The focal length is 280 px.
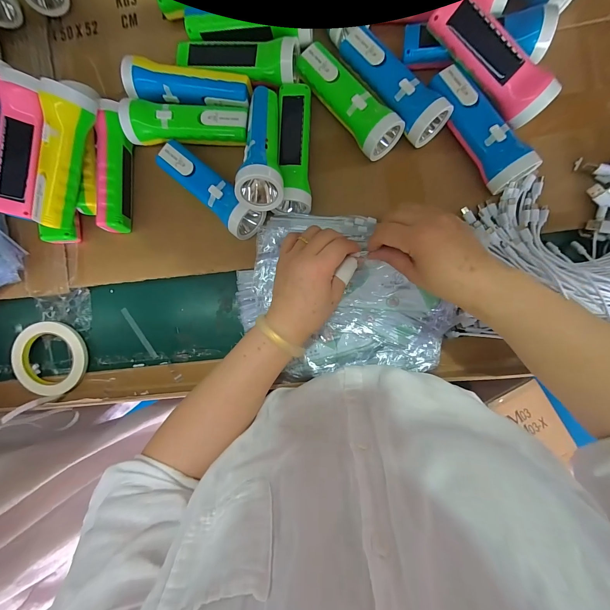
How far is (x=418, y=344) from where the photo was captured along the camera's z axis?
0.372 meters

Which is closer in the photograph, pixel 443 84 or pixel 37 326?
pixel 443 84

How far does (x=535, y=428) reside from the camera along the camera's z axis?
726mm

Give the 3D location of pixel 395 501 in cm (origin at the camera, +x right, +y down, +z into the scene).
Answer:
(6.1, 13.2, 19.1)

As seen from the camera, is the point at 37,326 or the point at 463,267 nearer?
the point at 463,267

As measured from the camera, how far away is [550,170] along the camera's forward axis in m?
0.365

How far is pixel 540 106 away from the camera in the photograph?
1.050ft

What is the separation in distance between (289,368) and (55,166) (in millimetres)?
384

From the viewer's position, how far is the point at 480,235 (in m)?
0.335

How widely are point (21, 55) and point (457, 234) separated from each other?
24.66 inches

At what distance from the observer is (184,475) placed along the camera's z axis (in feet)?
0.899

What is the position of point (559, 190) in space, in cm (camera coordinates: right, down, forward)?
(32.7, -14.8, 36.5)

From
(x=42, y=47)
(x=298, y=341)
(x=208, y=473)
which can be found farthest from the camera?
(x=42, y=47)

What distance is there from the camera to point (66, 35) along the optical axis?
0.411 metres

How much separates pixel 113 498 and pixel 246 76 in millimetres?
484

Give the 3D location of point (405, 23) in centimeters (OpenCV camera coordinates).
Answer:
(12.5, -35.0, 35.3)

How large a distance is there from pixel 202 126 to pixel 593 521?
0.528 m

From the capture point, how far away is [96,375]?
441 millimetres

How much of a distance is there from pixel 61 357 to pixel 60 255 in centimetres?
16.4

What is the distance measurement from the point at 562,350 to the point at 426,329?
13.3 cm

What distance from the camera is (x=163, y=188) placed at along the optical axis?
424 millimetres

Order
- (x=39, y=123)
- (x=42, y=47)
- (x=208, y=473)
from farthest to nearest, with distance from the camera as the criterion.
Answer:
(x=42, y=47)
(x=39, y=123)
(x=208, y=473)

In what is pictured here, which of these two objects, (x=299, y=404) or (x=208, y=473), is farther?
(x=299, y=404)
